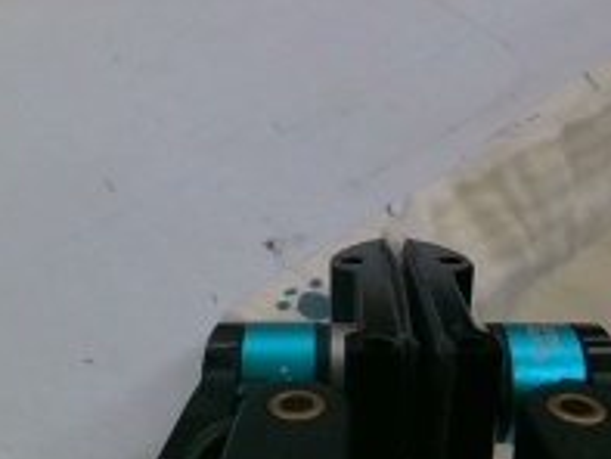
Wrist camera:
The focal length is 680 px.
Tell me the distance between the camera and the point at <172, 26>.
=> 29.4 centimetres
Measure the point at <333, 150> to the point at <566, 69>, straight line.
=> 12.9 centimetres
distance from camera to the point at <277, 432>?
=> 6.7 centimetres
